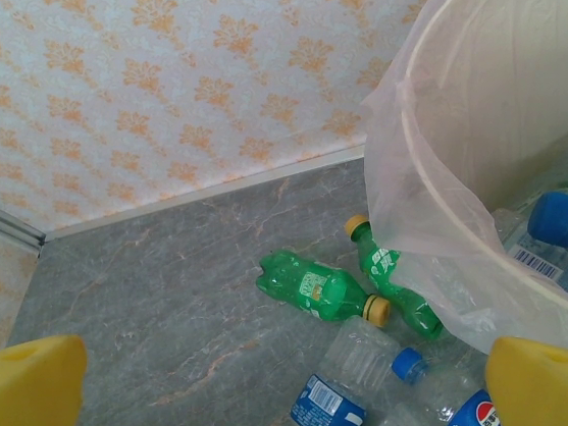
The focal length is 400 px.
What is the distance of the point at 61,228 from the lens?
84.6 centimetres

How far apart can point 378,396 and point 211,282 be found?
11.03 inches

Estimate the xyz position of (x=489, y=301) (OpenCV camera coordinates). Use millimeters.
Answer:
(83, 35, 159)

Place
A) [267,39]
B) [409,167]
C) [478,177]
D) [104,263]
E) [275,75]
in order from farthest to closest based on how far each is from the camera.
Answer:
[104,263] → [275,75] → [267,39] → [478,177] → [409,167]

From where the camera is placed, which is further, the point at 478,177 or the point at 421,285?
the point at 478,177

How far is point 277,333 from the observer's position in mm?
501

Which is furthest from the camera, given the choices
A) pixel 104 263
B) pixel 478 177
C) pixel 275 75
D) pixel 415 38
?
pixel 104 263

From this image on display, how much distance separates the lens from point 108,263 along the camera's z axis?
70.6cm

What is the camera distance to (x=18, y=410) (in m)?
0.072

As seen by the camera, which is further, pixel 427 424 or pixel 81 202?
pixel 81 202

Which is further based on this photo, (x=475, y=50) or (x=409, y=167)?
(x=475, y=50)

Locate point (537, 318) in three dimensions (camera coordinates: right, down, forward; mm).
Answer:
(91, 38, 142)

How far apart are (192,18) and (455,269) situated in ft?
1.367

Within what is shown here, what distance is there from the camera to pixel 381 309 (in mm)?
416

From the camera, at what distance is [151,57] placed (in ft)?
1.626

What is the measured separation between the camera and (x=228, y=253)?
0.599 m

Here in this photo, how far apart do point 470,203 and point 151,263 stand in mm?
580

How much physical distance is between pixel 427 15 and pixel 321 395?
33.1 cm

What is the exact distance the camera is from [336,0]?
430mm

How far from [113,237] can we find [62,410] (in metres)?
0.701

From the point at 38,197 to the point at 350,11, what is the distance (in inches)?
26.04

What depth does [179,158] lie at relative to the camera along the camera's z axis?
65.7cm

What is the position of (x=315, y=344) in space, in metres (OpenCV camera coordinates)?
(0.037, 0.156, 0.473)
